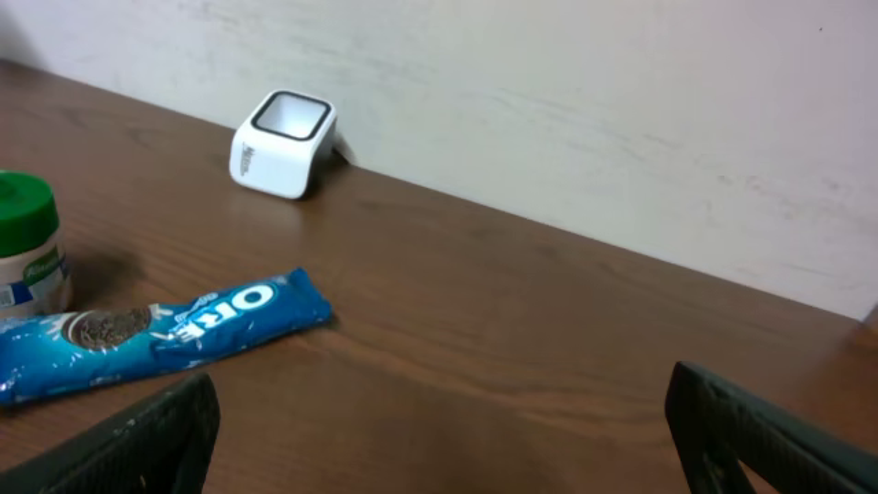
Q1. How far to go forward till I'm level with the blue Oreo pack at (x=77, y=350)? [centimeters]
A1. Roughly 12.5 centimeters ahead of the tips.

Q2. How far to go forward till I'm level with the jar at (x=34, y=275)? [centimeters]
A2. Roughly 15.3 centimeters ahead of the tips.

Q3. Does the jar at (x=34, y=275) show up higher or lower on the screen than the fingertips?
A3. In the photo, the jar at (x=34, y=275) appears higher than the fingertips.

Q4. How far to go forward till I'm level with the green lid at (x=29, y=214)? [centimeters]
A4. Roughly 15.6 centimeters ahead of the tips.

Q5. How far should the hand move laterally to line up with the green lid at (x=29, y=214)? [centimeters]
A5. From here, 22.6 centimeters left.

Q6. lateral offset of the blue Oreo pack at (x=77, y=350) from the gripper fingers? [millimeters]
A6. 199 millimeters left.

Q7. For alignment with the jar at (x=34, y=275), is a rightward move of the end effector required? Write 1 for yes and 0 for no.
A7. 0

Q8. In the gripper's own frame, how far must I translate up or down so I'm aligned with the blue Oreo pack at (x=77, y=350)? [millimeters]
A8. Move 84 millimeters down.

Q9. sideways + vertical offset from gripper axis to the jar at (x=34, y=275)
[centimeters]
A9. Move the gripper 23.4 centimeters left and 5.1 centimeters down.

